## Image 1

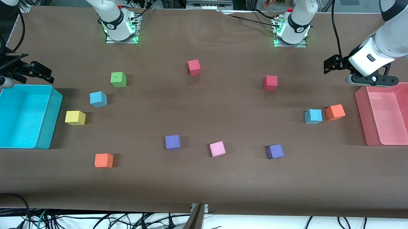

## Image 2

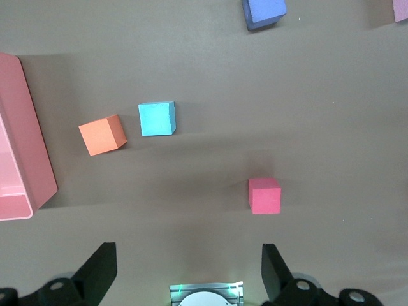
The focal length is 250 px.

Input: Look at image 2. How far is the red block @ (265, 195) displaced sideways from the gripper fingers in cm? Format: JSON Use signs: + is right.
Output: {"right_cm": 13.3}
